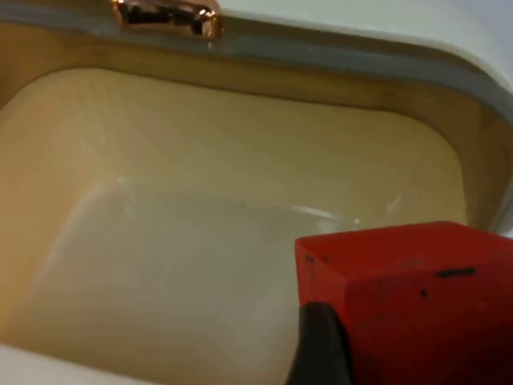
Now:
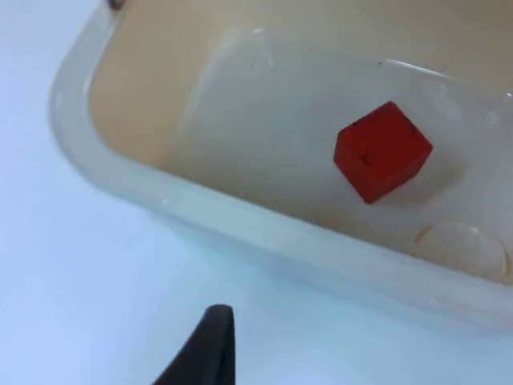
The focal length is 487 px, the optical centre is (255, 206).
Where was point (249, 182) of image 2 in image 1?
[114, 333]
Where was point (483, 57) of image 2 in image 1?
[329, 189]
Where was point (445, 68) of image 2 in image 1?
[300, 202]
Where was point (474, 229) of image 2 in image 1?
hidden
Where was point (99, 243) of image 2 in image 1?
out of view
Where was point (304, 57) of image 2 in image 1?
[169, 201]
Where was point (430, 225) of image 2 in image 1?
hidden
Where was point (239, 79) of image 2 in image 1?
[103, 228]
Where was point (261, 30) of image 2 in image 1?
[126, 180]
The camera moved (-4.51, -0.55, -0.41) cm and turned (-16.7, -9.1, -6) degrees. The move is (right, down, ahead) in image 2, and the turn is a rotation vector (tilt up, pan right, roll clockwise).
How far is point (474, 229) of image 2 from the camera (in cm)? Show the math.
In image 1: hidden, so can't triangulate
Depth ≈ 37.5 cm
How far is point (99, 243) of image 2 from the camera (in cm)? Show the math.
In image 1: out of view, so can't triangulate
Depth ≈ 40.0 cm
